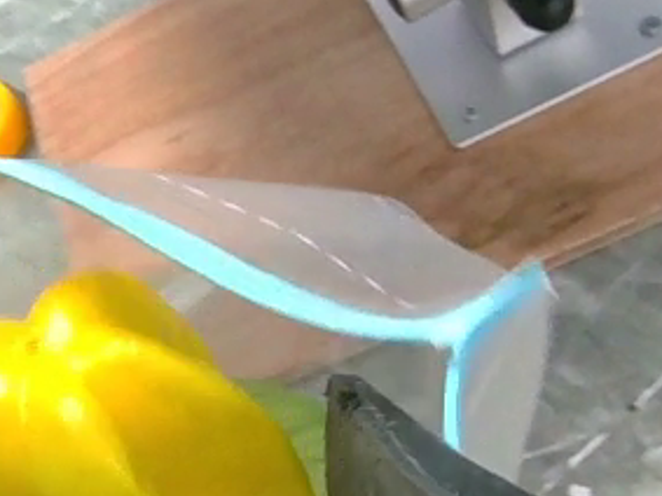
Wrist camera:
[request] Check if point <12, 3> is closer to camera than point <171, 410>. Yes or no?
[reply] no
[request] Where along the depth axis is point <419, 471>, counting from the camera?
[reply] 105 millimetres
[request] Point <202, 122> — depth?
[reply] 465 millimetres
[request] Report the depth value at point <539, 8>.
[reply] 397 millimetres
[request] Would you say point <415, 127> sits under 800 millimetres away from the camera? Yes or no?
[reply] yes
